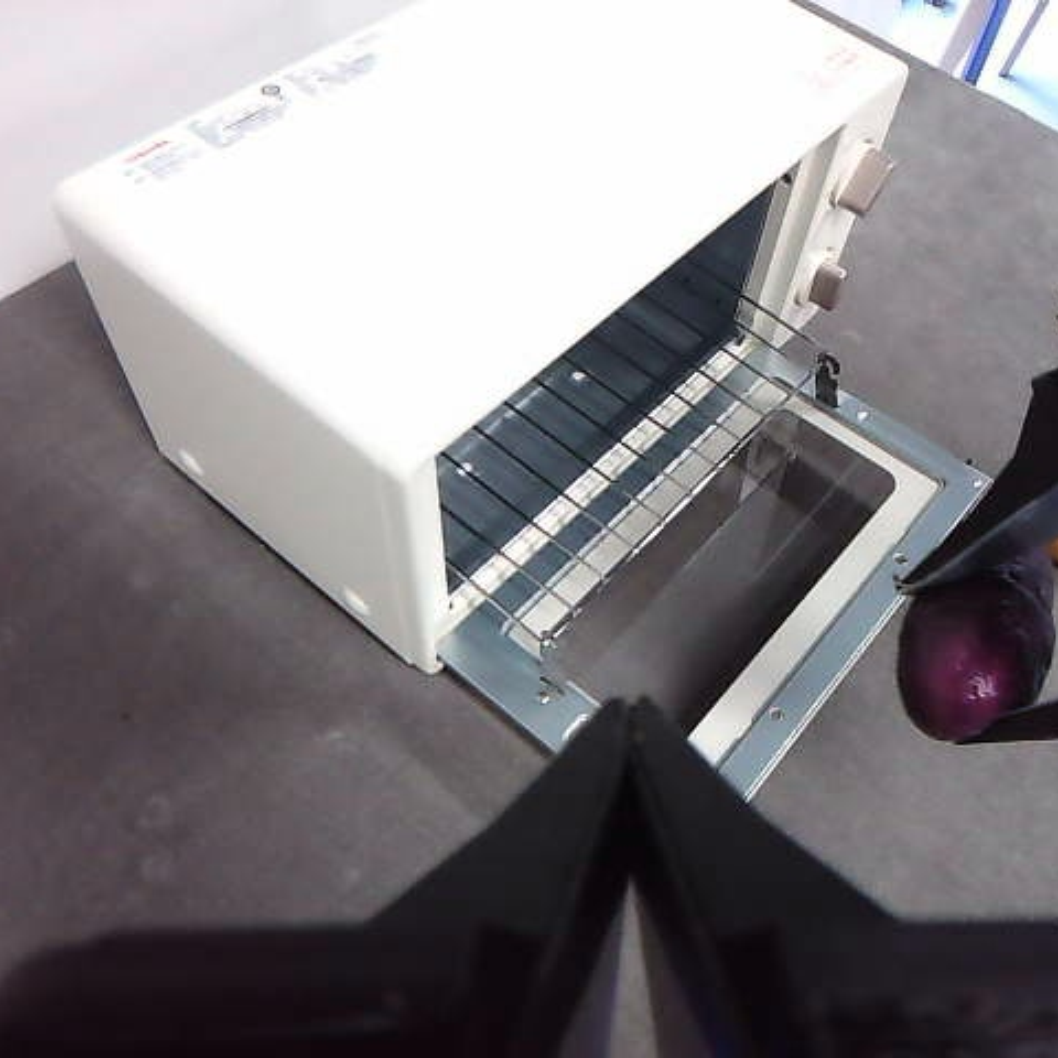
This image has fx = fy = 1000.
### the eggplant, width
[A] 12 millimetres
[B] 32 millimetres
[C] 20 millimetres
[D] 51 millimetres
D

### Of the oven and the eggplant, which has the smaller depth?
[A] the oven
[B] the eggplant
B

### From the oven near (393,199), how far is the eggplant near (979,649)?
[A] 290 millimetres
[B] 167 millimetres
A

